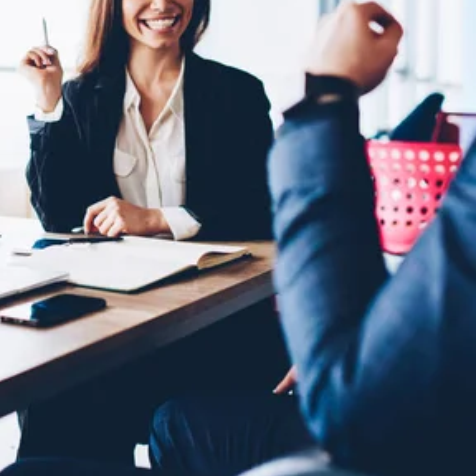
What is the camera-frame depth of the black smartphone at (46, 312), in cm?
106.2
